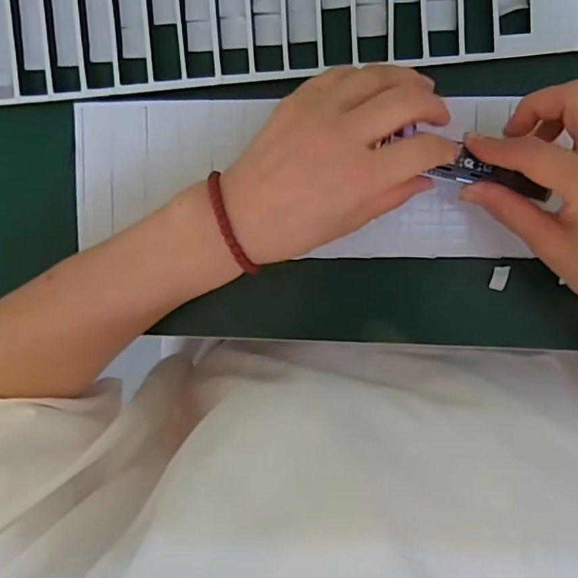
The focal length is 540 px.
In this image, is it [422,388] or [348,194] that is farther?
[422,388]

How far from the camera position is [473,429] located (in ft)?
0.922

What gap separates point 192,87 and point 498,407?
283 millimetres

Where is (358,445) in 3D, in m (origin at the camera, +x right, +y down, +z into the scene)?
(0.035, 0.077, 0.269)

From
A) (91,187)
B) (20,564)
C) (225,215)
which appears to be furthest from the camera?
(91,187)

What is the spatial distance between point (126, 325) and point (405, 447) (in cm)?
16.9

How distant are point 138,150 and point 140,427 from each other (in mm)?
186

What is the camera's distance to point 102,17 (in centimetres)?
36.8

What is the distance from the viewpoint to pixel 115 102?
14.66 inches

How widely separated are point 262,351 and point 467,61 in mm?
249

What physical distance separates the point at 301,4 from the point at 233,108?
0.087 meters

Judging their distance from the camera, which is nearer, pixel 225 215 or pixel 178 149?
pixel 225 215

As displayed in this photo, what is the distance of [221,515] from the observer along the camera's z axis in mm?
240

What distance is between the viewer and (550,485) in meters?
0.250

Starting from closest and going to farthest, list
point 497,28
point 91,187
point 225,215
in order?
point 225,215 < point 497,28 < point 91,187

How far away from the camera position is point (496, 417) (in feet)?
0.950

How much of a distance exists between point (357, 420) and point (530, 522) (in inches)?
3.64

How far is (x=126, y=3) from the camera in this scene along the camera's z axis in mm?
373

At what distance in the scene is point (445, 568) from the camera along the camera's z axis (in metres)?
0.213

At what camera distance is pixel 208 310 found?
2.103ft

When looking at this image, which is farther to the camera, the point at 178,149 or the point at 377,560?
the point at 178,149

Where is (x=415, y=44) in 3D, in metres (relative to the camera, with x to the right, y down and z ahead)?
(0.085, -0.164, 0.345)

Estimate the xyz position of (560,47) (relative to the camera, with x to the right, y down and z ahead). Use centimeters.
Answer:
(17.9, -15.9, 33.1)
